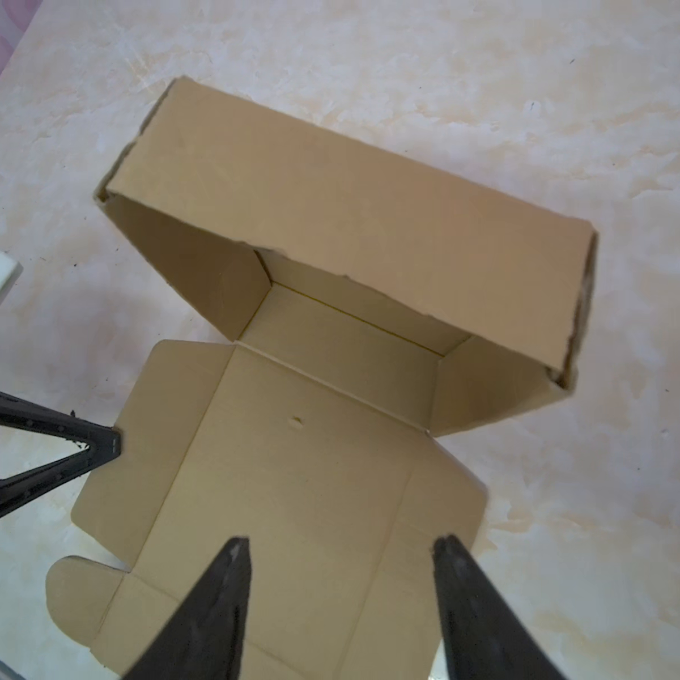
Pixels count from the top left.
**Where, left or right, would the rounded ear be in a left-right mirrored copy of the picture? Format: JSON**
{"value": "right"}

**Which way should the camera turn, left or right, for the rounded ear to leave the frame before whatever is at the centre of the current view does? Format: JSON**
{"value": "right"}

